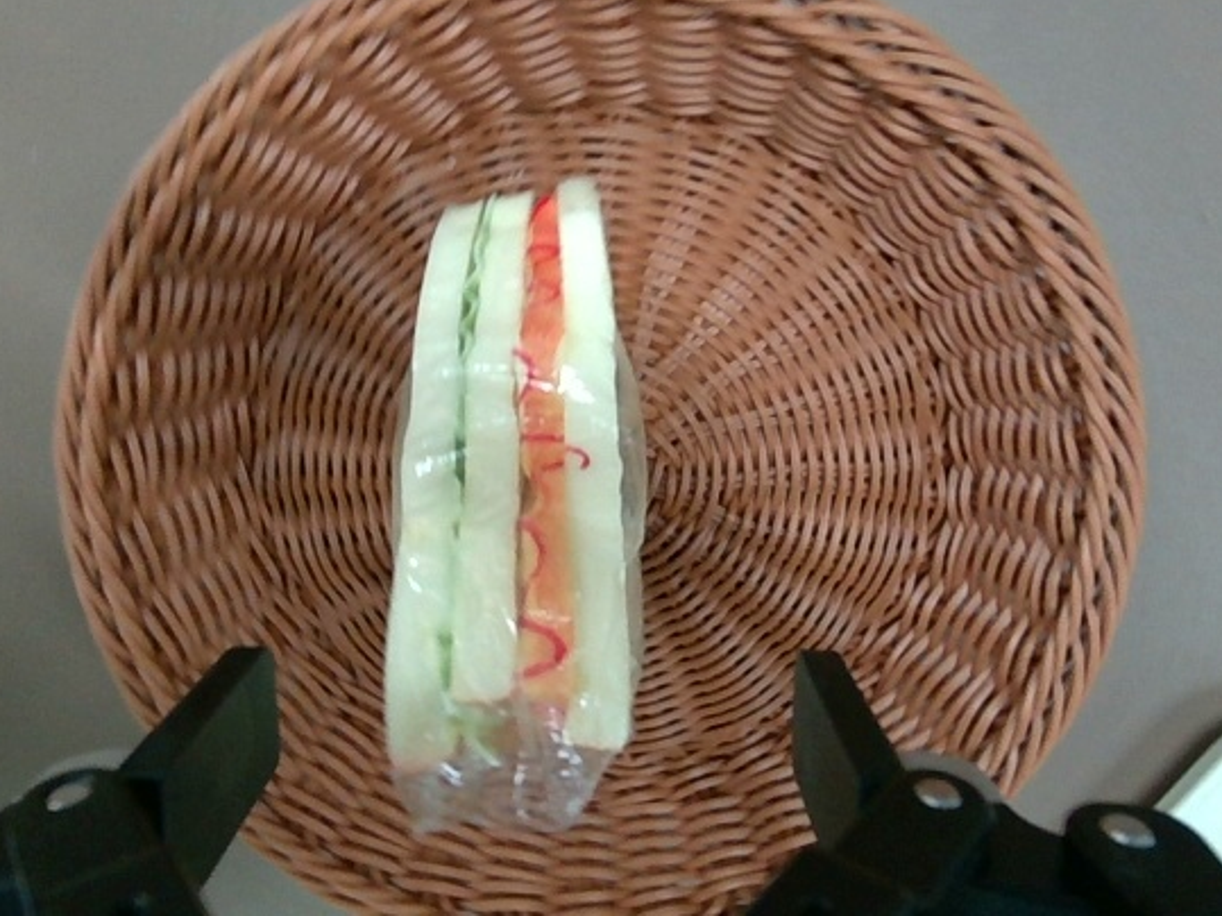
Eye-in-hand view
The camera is 28 centimeters above the table.
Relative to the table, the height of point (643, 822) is 2 centimeters.
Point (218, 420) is 2 centimeters above the table.
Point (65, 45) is 0 centimeters above the table.
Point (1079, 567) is 6 centimeters above the table.
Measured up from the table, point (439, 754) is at 13 centimeters.
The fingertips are 13 centimeters off the table.
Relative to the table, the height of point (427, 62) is 4 centimeters.
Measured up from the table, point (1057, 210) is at 6 centimeters.
